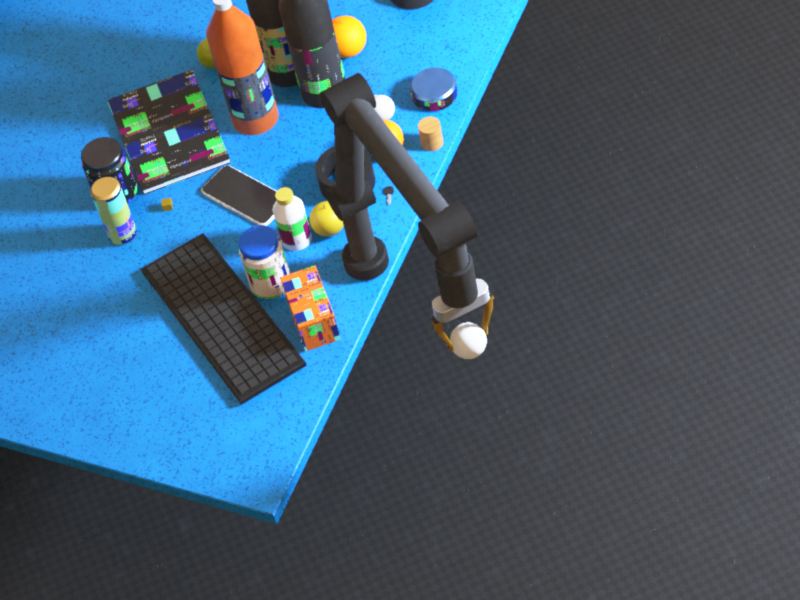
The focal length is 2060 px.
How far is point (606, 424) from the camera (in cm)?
416.2
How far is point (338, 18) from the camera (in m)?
3.852
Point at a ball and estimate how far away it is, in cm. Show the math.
Pixel: (468, 340)
Opposite edges: (450, 341), (485, 341)
Size in pixels = 485 − 450 = 35 px
Physical size ≈ 5.4 cm
Distance from the camera = focal length × physical size ÷ size in pixels = 2060 × 5.4 ÷ 35 = 317.8 cm
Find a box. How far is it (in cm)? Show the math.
Pixel: (310, 308)
Opposite edges: (297, 271), (323, 344)
Size in pixels = √((323 − 297)² + (344 − 271)²) = 77 px
Physical size ≈ 13.4 cm
Distance from the camera = focal length × physical size ÷ size in pixels = 2060 × 13.4 ÷ 77 = 358.5 cm
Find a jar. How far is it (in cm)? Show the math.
Pixel: (263, 261)
Opposite edges: (253, 226), (275, 297)
Size in pixels = √((275 − 253)² + (297 − 226)²) = 74 px
Physical size ≈ 13.3 cm
Distance from the camera = focal length × physical size ÷ size in pixels = 2060 × 13.3 ÷ 74 = 370.2 cm
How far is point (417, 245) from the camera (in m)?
4.508
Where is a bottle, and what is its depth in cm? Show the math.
Pixel: (241, 69)
Opposite edges: (217, 72), (263, 59)
Size in pixels = √((263 − 217)² + (72 − 59)²) = 48 px
Physical size ≈ 8.6 cm
Distance from the camera = focal length × physical size ÷ size in pixels = 2060 × 8.6 ÷ 48 = 369.1 cm
